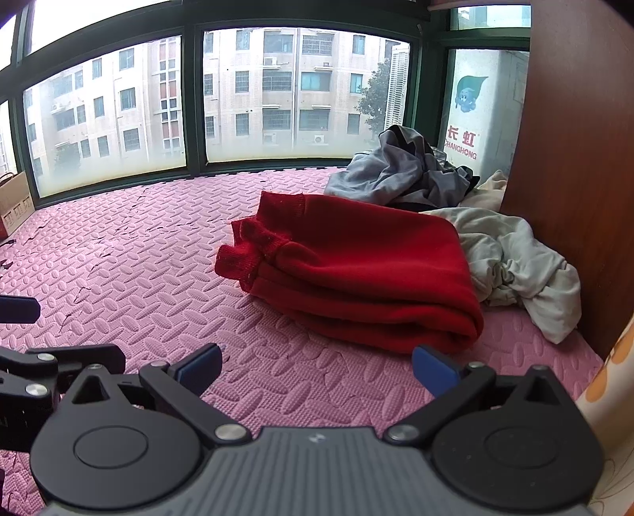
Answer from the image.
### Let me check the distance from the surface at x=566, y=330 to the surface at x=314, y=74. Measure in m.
0.766 m

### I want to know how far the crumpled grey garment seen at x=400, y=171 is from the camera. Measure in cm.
47.6 cm

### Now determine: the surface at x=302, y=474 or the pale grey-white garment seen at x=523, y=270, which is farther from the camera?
the pale grey-white garment seen at x=523, y=270

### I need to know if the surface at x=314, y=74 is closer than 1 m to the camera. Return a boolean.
true

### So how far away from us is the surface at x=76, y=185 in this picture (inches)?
25.4 in

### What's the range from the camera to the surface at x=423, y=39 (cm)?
57.0 cm

